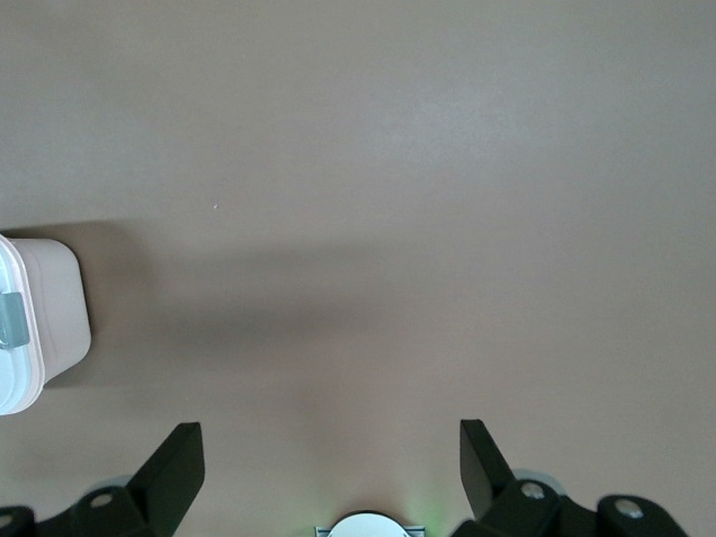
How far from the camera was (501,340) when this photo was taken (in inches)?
25.43

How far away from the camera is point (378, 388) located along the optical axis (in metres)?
0.675

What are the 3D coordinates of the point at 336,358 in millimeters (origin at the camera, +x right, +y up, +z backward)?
(-34, -138, -669)

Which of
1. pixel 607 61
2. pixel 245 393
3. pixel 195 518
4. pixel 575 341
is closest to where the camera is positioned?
pixel 607 61

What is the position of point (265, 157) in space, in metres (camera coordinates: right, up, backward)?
(-0.130, 0.157, -0.614)

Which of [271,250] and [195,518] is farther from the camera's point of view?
[195,518]

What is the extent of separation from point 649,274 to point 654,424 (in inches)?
9.45

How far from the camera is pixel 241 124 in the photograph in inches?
23.88

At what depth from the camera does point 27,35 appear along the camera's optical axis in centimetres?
60.0

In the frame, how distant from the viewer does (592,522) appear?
9.8 cm

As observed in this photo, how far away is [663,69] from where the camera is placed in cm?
55.7

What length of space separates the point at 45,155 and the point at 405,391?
63.9 centimetres

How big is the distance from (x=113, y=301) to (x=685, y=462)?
0.923 meters

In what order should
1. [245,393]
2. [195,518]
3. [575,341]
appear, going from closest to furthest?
[575,341] < [245,393] < [195,518]

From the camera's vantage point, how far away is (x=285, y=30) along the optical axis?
578 mm

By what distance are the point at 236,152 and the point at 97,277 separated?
295 mm

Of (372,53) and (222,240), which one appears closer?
(372,53)

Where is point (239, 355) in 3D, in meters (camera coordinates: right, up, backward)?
(-0.185, -0.135, -0.678)

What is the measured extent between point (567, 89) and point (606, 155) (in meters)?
0.103

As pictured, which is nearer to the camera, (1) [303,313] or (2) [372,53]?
(2) [372,53]

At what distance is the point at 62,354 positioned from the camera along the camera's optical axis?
58.1cm

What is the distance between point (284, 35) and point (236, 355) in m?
0.466

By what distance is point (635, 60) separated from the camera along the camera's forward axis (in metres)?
0.557
